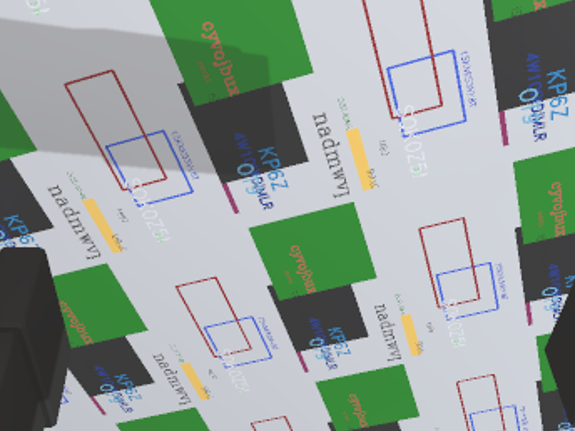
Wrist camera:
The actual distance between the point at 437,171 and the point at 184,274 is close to 5.9 cm.
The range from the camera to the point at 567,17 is 13.2 cm.
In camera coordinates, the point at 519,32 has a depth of 13.4 cm.
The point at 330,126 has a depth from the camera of 14.5 cm.
